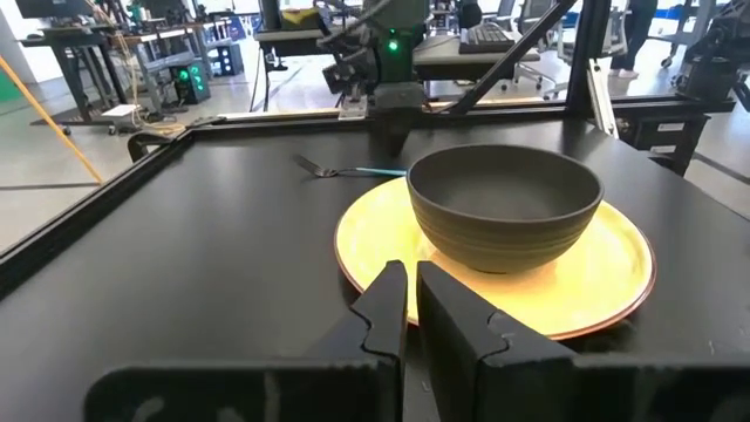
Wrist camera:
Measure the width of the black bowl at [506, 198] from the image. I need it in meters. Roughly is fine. Approx. 0.13m.
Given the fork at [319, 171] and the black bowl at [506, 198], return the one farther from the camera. The fork.
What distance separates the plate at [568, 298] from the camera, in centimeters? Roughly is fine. Approx. 28cm.
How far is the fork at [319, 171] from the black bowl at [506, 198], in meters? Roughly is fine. Approx. 0.27m.
